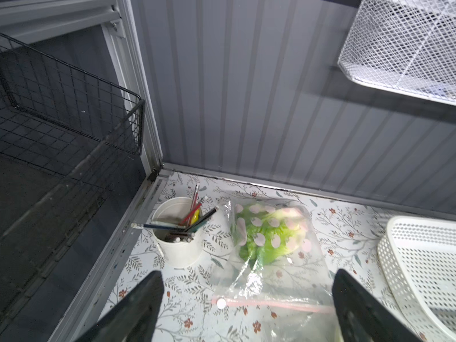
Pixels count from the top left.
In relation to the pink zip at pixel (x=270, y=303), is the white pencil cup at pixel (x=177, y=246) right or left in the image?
left
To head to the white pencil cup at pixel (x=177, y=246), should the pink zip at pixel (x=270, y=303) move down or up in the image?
up
